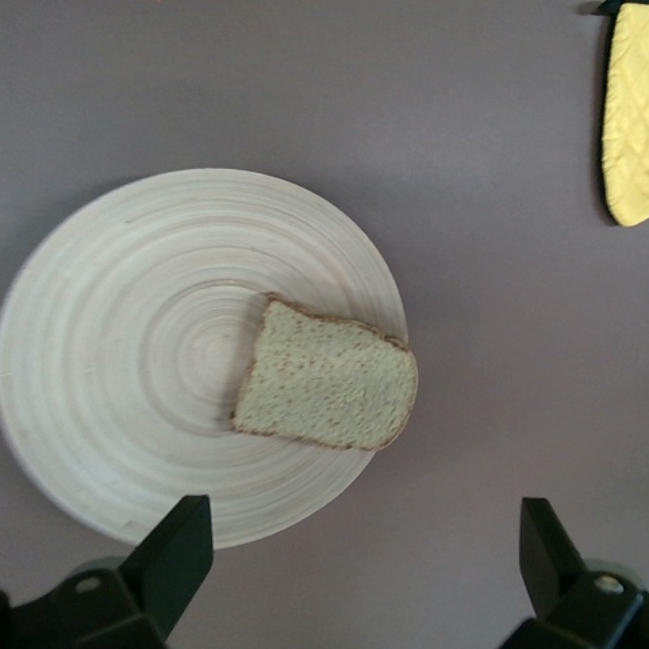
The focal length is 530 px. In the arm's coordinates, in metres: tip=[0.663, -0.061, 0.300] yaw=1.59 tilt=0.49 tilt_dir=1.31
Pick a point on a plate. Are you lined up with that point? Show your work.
Plate: pixel (122, 344)
Spot straight below the gripper: (214, 335)
Offset right in the image ≈ -0.070 m
Offset up in the image ≈ 0.002 m
Image right, in the arm's axes = (cos(yaw), sin(yaw)) = (cos(1.59), sin(1.59)) = (-0.019, 1.000)
Image up, in the arm's axes = (-sin(yaw), cos(yaw)) = (-1.000, -0.019)
Move = offset right · image right + offset up · image up = -0.070 · (-0.019, 1.000) + 0.002 · (-1.000, -0.019) = (-0.001, -0.070) m
Target = tip + move = (0.663, -0.061) + (-0.001, -0.070) = (0.662, -0.131) m
Distance to move = √((-0.001)² + (-0.070)²) = 0.070 m
Lined up (within 0.02 m)? 0.070 ≥ 0.02, so no
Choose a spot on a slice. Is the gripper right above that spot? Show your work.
Slice: pixel (330, 381)
Spot straight below the gripper: (214, 335)
Offset right in the image ≈ 0.084 m
Offset up in the image ≈ -0.043 m
Image right, in the arm's axes = (cos(yaw), sin(yaw)) = (cos(1.59), sin(1.59)) = (-0.019, 1.000)
Image up, in the arm's axes = (-sin(yaw), cos(yaw)) = (-1.000, -0.019)
Move = offset right · image right + offset up · image up = 0.084 · (-0.019, 1.000) + (-0.043) · (-1.000, -0.019) = (0.041, 0.085) m
Target = tip + move = (0.663, -0.061) + (0.041, 0.085) = (0.704, 0.024) m
Distance to move = √(0.041² + 0.085²) = 0.094 m
Lined up (within 0.02 m)? 0.094 ≥ 0.02, so no
